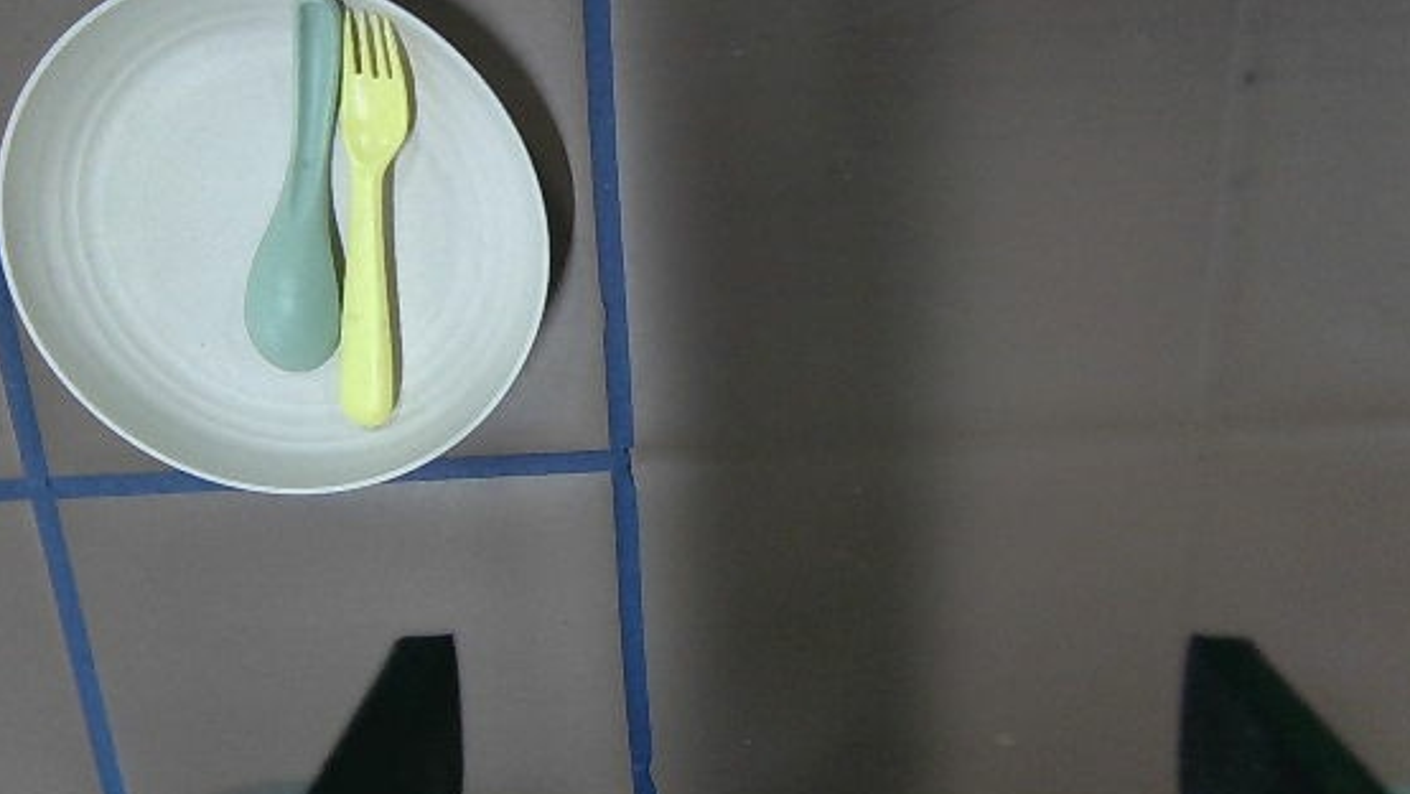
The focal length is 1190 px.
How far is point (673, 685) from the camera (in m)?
0.53
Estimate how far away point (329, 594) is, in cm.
51.8
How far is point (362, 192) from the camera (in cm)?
45.0
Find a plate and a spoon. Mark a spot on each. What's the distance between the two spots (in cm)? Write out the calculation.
Plate: pixel (143, 156), depth ≈ 45.4 cm
Spoon: pixel (291, 301), depth ≈ 45.9 cm
Difference across the image ≈ 7.8 cm
Depth difference = 45.9 - 45.4 = 0.5 cm
Straight-line distance = √(difference across the image² + depth difference²) = √(7.8² + 0.5²) = 7.8 cm
